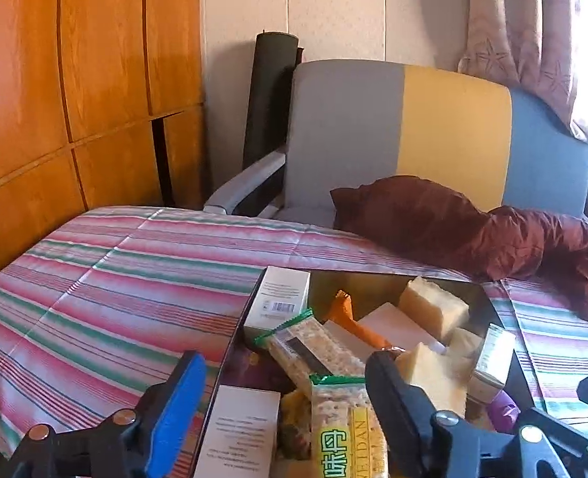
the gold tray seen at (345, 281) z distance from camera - 14.3 inches
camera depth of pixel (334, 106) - 38.2 inches
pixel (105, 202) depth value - 35.2 inches
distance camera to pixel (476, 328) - 12.1 inches
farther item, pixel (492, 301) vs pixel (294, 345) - pixel (492, 301)
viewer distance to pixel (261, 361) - 10.3 inches
